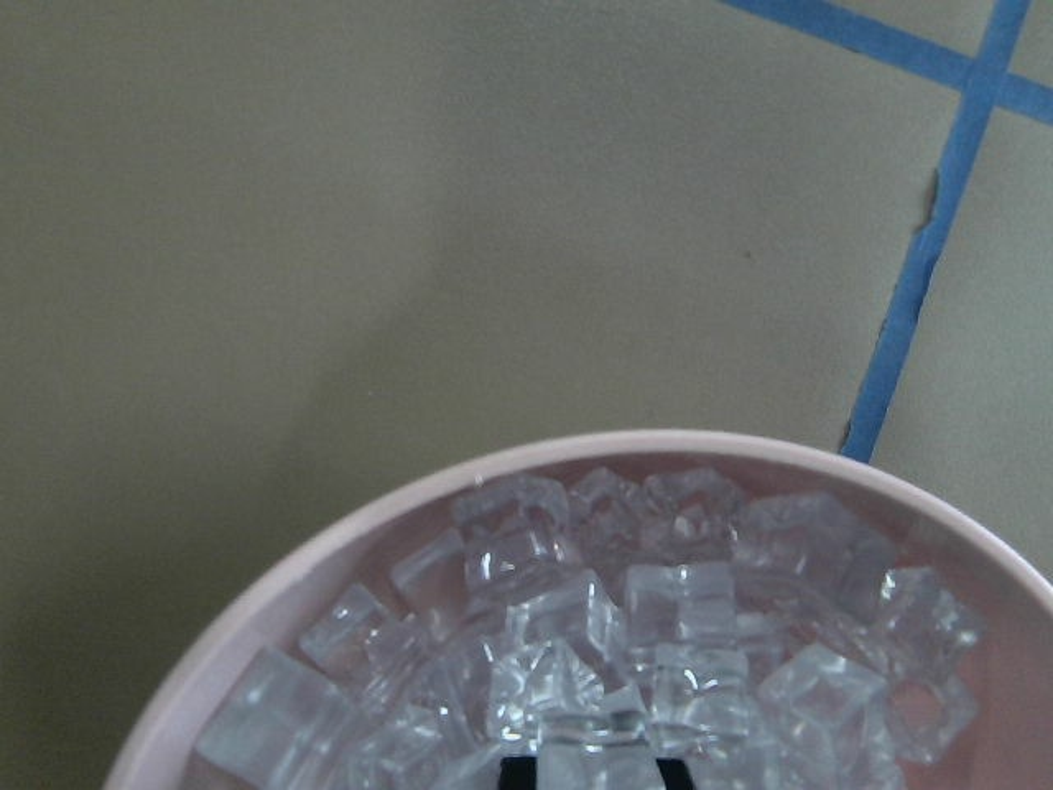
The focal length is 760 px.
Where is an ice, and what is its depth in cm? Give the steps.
Location: (619, 757)
Edge pixels: (540, 751), (650, 751)
Size in pixels = 650 − 540 = 110 px
Physical size ≈ 2.2 cm
Depth = focal length × physical size ÷ size in pixels = 760 × 2.2 ÷ 110 = 15.2 cm
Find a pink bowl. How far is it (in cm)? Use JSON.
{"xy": [1004, 749], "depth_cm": 16.9}
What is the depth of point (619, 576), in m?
0.180
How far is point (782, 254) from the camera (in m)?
0.221
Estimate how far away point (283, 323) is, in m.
0.214
